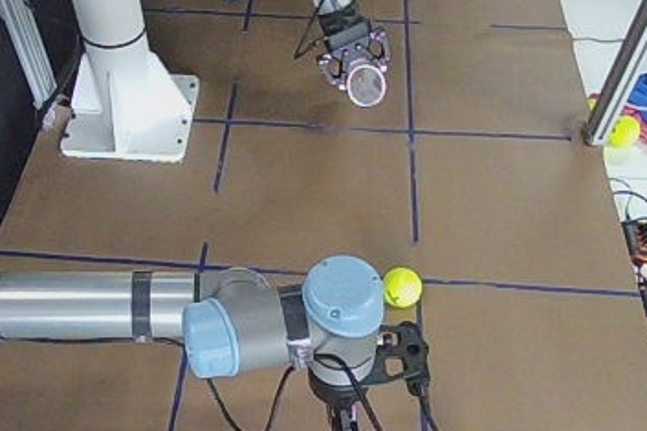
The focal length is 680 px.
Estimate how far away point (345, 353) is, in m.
0.67
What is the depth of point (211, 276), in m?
0.77
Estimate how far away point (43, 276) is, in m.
0.75
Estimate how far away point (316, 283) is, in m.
0.63
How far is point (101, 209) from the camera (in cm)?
133.4
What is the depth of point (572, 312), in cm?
119.4
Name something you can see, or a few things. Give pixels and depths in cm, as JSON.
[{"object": "white pedestal column with base", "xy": [125, 105], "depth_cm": 137.2}]
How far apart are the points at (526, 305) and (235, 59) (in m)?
0.89
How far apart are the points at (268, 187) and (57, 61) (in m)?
0.51
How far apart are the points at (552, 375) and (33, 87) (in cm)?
114.6
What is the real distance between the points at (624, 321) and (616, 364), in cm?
9.0
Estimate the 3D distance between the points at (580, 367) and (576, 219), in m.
0.33
